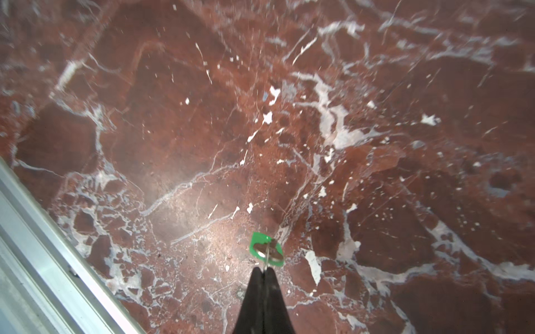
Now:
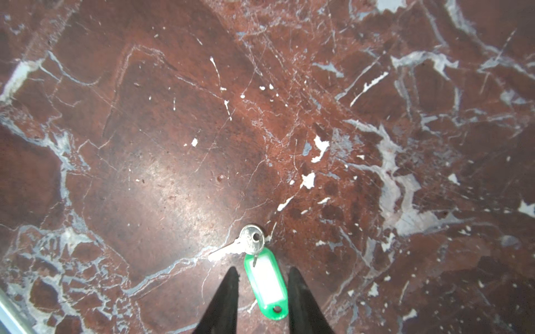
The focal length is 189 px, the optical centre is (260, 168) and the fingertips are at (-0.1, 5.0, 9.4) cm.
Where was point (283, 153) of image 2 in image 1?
[249, 101]
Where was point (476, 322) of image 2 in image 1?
[402, 208]
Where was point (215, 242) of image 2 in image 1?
[204, 169]
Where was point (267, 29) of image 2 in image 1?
[233, 21]
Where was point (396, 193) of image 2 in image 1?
[331, 119]
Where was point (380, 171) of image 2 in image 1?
[318, 105]
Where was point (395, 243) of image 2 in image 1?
[334, 156]
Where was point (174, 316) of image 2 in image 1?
[177, 227]
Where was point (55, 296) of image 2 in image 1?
[91, 221]
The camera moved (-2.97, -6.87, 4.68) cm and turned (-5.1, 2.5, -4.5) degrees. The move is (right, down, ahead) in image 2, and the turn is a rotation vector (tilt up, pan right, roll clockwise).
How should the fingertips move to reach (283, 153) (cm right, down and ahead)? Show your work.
In image 1: (249, 101)
Lens distortion: small
Without the rotation = (249, 101) rotated by (5.1, -2.5, 4.5) degrees = (246, 80)
Parallax in y = 80 - 153 = -73 px
Pixels from centre = 80 - 168 = -88 px
Depth = (focal length · move down - pixels from centre · move ahead) / parallax = (189 · (-6.87) - (-88) · 4.68) / (-73) = (-1298.43 - (-411.84)) / (-73) = -886.59 / (-73) = 12.1 cm
Right of the camera = (x - centre x) · depth / focal length = (283 - 260) · 12.1 / 189 = 1.5 cm
Down from the camera = (y - centre y) · depth / focal length = (153 - 168) · 12.1 / 189 = -1.0 cm
From the fingertips = (right, down, depth) - fingertips = (1.5, -1.0, 12.1) - (-0.1, 5.0, 9.4) = (1.6, -6.0, 2.7) cm
Between the fingers? no
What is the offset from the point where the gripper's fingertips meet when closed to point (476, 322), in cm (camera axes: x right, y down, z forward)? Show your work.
In image 1: (402, 208)
Lens distortion: small
Without the rotation = (402, 208) rotated by (5.1, -2.5, 4.5) degrees = (385, 200)
Parallax in y = 200 - 322 = -122 px
Pixels from centre = 200 - 168 = 32 px
Depth = (focal length · move down - pixels from centre · move ahead) / parallax = (189 · (-6.87) - 32 · 4.68) / (-122) = (-1298.43 - 149.76) / (-122) = -1448.19 / (-122) = 11.9 cm
Right of the camera ≈ 13.7 cm
Down from the camera ≈ 9.1 cm
From the fingertips = (right, down, depth) - fingertips = (13.7, 9.1, 11.9) - (-0.1, 5.0, 9.4) = (13.8, 4.1, 2.5) cm
Between the fingers? no
